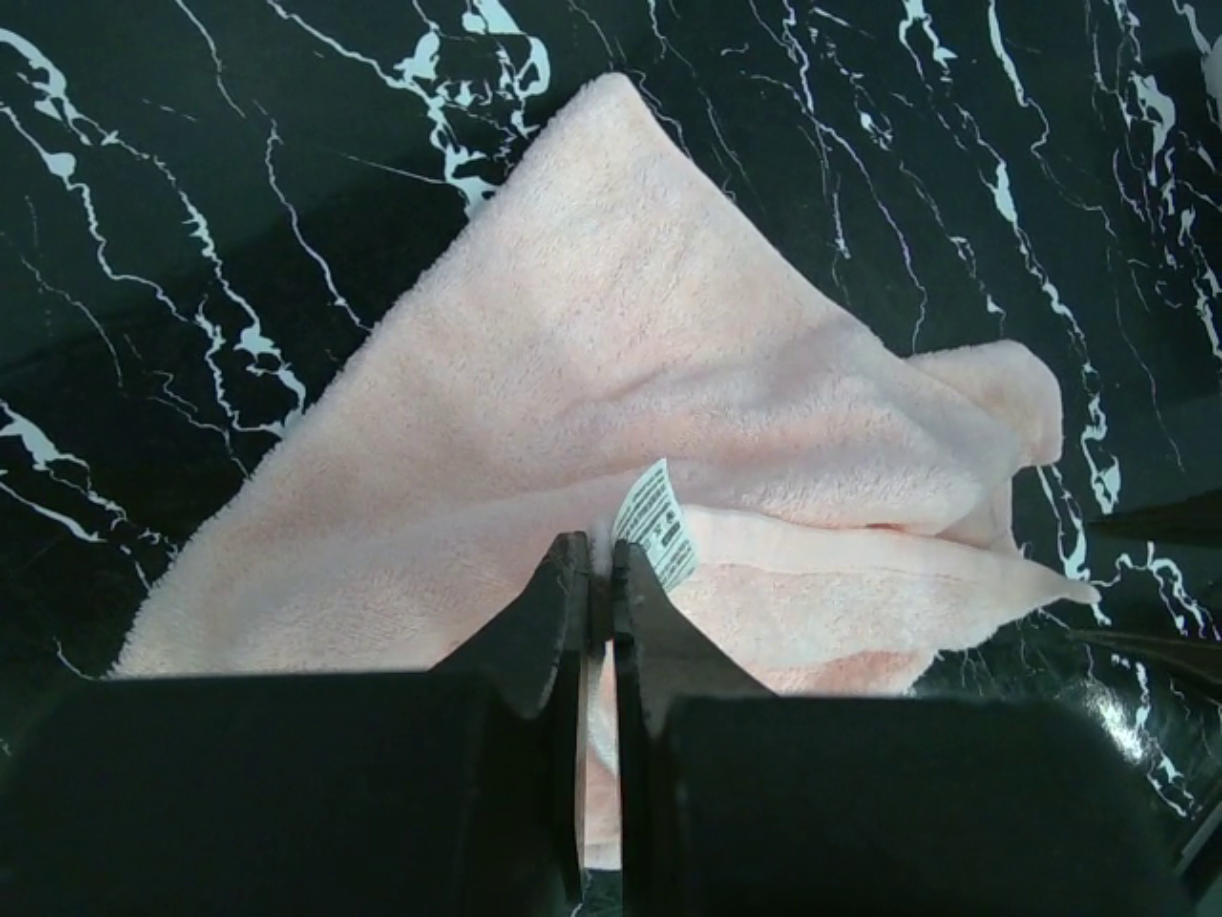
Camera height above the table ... 25 cm.
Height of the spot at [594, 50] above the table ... 0 cm.
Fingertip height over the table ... 12 cm.
